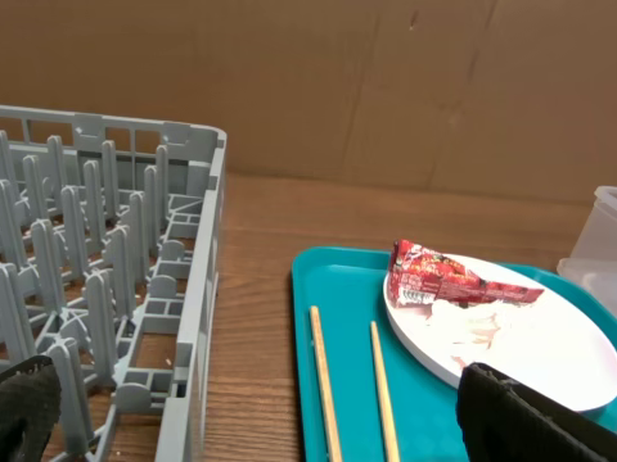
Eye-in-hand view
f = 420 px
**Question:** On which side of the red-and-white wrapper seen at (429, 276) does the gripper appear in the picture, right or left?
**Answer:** left

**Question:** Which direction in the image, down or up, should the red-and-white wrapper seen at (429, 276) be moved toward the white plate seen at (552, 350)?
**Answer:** down

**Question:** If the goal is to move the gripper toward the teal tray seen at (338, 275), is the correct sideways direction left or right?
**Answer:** right

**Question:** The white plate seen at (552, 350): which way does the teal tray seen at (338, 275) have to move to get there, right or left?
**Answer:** right

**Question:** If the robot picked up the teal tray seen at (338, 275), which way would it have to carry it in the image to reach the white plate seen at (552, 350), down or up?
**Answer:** down

